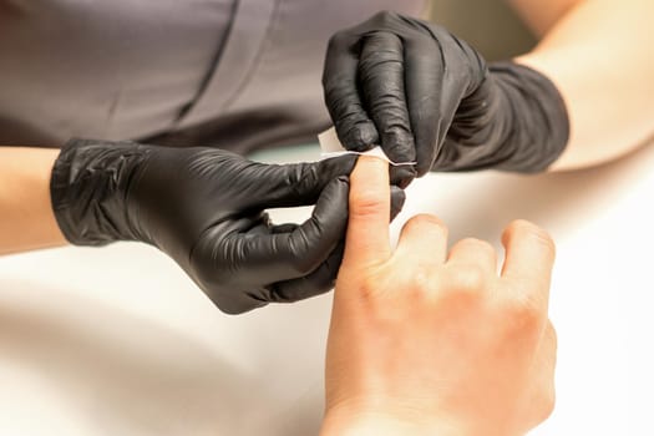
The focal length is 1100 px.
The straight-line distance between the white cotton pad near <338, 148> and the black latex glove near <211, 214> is 3 in.
